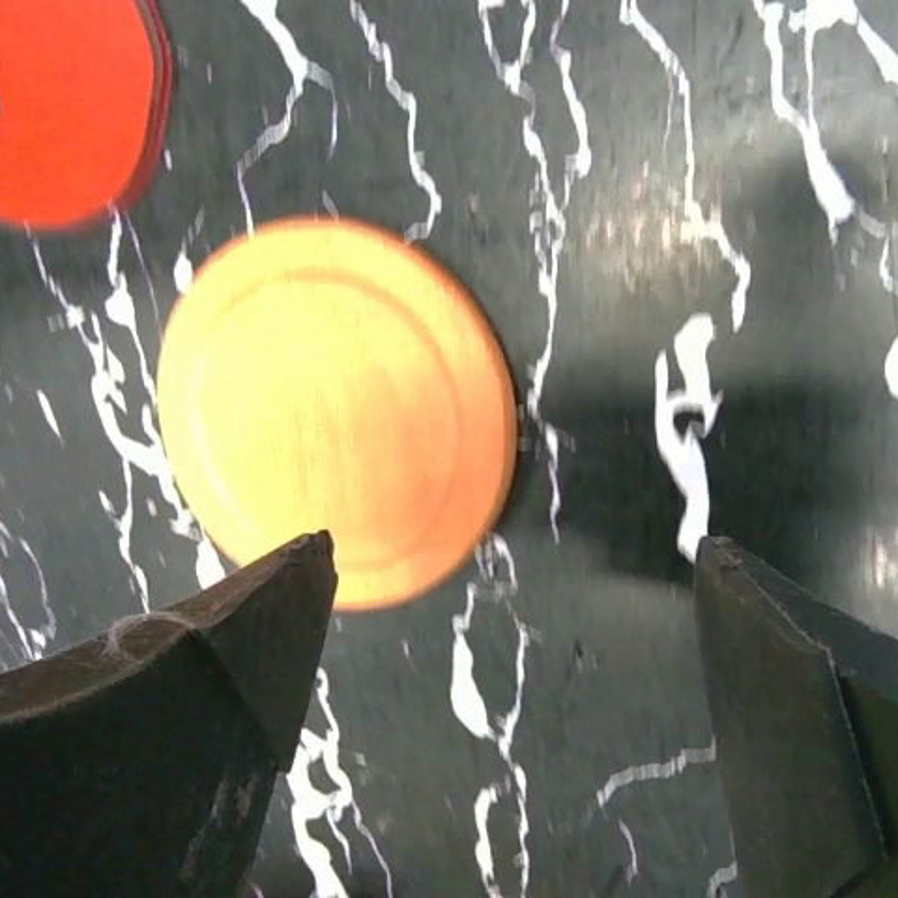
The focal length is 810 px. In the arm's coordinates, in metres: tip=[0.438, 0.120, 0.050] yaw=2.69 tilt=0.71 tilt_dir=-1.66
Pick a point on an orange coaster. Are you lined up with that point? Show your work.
Orange coaster: pixel (335, 412)
Going straight down, the gripper lands at: (558, 503)
Error right in the image ≈ -0.052 m
Error up in the image ≈ 0.019 m
Image right, in the arm's axes = (cos(yaw), sin(yaw)) = (cos(2.69), sin(2.69)) = (-0.900, 0.436)
Image up, in the arm's axes = (-sin(yaw), cos(yaw)) = (-0.436, -0.900)
Move = error right × image right + error up × image up = -0.052 × (-0.900, 0.436) + 0.019 × (-0.436, -0.900) = (0.039, -0.040) m
Goal = tip + move = (0.438, 0.120) + (0.039, -0.040) = (0.477, 0.080) m
Length of the move = √(0.039² + (-0.040)²) = 0.056 m
Lined up (within 0.02 m)? 0.056 ≥ 0.02, so no
